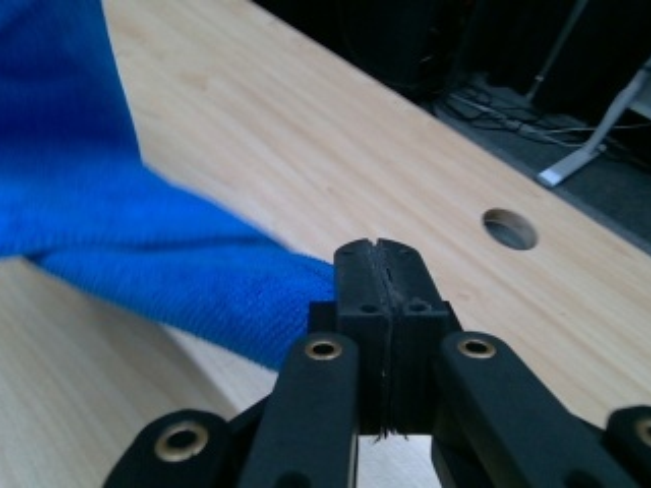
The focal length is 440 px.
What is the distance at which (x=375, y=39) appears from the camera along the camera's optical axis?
1655 mm

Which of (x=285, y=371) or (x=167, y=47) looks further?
(x=167, y=47)

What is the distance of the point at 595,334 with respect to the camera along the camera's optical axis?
0.309 metres

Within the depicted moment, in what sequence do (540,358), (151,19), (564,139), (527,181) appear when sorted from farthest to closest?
(564,139), (151,19), (527,181), (540,358)

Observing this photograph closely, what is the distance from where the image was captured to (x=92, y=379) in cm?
22.9

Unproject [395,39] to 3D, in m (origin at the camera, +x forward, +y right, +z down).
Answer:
(1.615, 0.259, -0.752)

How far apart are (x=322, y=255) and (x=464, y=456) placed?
9.74 inches

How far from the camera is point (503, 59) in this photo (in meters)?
2.043

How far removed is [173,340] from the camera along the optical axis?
0.822ft

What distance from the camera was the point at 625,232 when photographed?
4.887 feet

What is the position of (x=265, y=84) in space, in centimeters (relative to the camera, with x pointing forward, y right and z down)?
(46.1, -6.2, -16.6)

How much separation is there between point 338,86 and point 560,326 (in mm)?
329

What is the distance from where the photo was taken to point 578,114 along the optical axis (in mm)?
1936

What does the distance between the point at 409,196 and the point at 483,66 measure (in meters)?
2.003

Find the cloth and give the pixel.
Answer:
(90,214)

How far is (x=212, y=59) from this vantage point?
1.561ft

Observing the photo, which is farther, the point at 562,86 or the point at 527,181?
the point at 562,86

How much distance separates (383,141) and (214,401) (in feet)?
0.956
